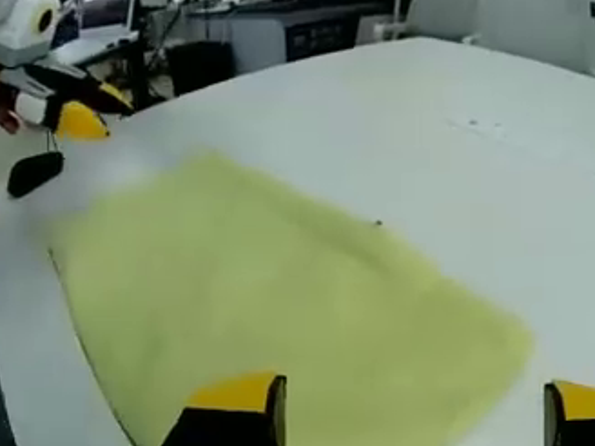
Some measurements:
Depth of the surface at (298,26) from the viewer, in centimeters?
210.4cm
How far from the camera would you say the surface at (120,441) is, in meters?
0.176m
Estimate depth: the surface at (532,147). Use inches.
15.8in
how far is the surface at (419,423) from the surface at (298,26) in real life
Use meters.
2.317m
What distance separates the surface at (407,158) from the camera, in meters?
0.396m
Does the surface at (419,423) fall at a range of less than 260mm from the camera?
yes
